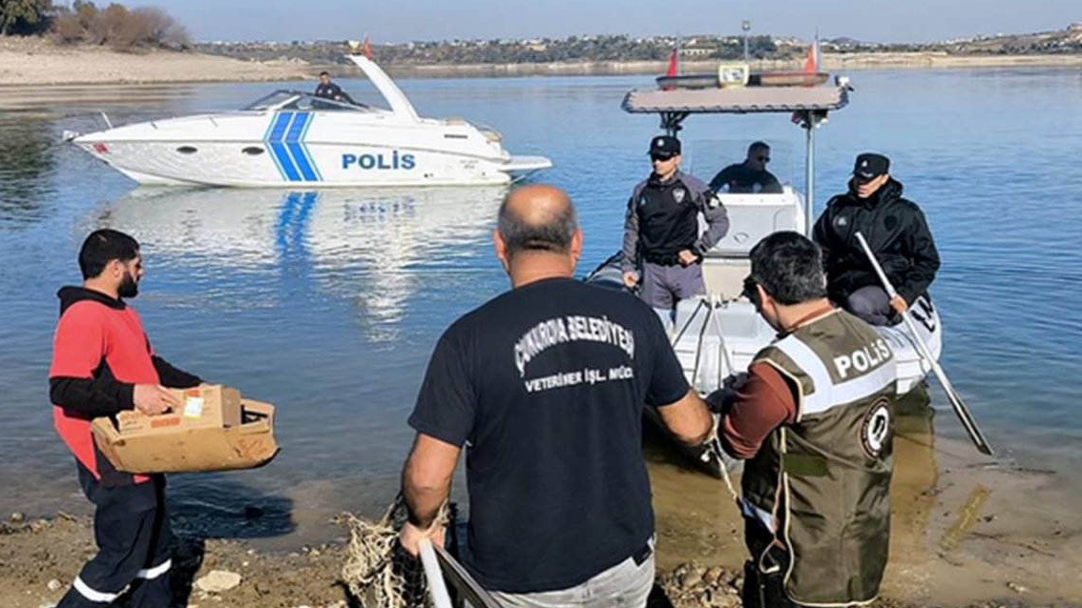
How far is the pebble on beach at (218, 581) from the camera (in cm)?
553.1
